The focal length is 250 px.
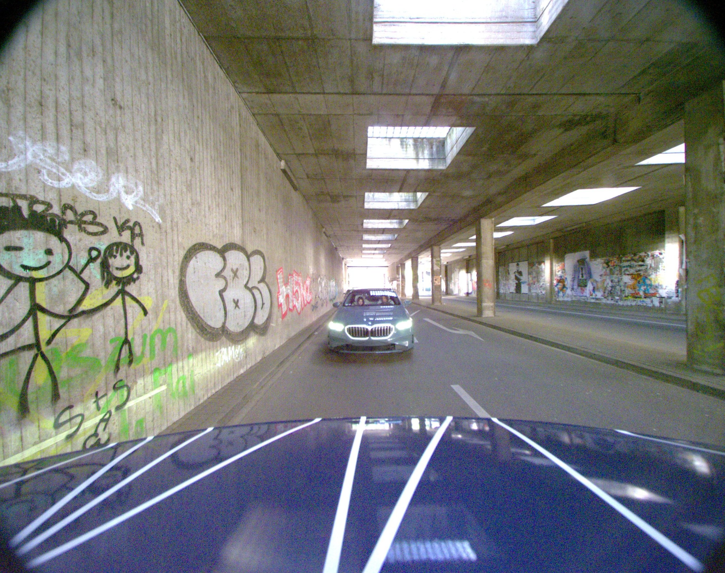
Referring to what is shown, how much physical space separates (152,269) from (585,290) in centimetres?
1991

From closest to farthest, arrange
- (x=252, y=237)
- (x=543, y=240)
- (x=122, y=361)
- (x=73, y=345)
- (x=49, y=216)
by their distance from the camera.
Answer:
(x=49, y=216) → (x=73, y=345) → (x=122, y=361) → (x=252, y=237) → (x=543, y=240)

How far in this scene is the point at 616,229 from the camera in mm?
13253

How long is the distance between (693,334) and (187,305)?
714 centimetres

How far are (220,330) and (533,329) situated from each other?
8851mm

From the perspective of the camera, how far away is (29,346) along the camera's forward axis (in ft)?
5.37

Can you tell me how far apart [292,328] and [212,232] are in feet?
14.7

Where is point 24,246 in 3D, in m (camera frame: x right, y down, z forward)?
(-2.16, -0.27, 1.62)

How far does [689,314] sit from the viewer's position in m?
3.86

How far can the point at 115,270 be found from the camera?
2223 millimetres

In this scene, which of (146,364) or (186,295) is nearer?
(146,364)

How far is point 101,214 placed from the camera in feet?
6.92

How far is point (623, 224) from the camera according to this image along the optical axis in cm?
1295

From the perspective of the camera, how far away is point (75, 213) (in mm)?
1924

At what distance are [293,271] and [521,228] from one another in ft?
45.8

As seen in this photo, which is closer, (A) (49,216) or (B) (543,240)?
(A) (49,216)

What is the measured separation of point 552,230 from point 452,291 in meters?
21.6

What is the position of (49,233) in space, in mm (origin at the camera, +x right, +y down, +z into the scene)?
(-2159, -386, 1750)

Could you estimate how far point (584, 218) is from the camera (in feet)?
43.8

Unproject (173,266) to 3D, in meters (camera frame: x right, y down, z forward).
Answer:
(-2.17, -0.26, 2.90)

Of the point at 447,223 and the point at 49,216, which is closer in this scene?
the point at 49,216

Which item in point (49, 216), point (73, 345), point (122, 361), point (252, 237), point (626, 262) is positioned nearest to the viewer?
point (49, 216)

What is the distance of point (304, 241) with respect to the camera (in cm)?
977
